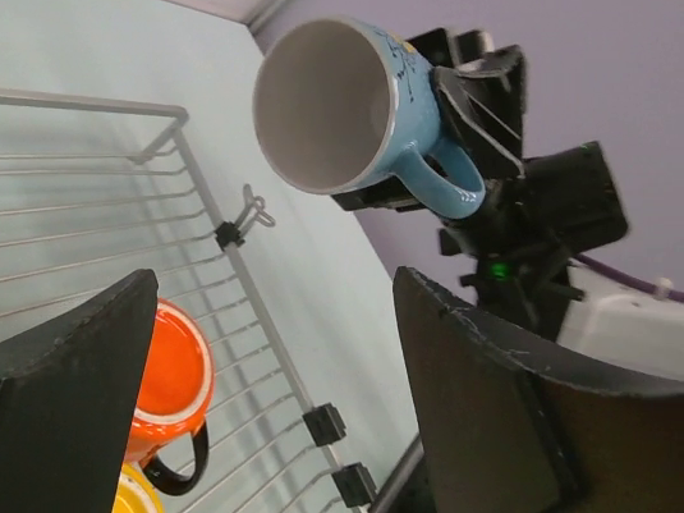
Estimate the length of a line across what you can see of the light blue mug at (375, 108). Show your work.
Real span: about 6.9 cm
Edges: (361, 188), (389, 33)
Span in pixels = sqrt((389 - 361)^2 + (188 - 33)^2) = 158 px
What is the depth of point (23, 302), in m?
0.366
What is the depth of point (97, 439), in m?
0.103
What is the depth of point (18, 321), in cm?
35.7
